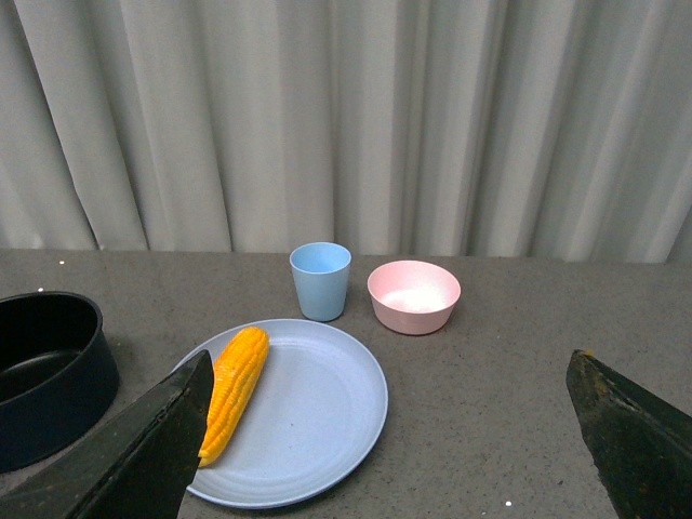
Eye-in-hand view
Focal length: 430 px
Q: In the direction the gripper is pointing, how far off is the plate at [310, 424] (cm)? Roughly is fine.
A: It's 21 centimeters.
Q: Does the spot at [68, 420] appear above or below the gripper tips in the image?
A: In the image, the spot at [68, 420] is below the gripper tips.
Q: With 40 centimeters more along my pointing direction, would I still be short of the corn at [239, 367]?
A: No
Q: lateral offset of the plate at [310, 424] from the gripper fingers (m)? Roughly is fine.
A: Estimate: 0.04 meters left.
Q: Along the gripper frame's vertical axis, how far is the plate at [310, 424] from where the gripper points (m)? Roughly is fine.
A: You'd move 0.27 meters down.
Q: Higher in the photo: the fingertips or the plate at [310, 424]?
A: The fingertips are higher in the photo.
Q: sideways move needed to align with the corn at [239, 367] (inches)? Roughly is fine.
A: About 4 inches left, I think.
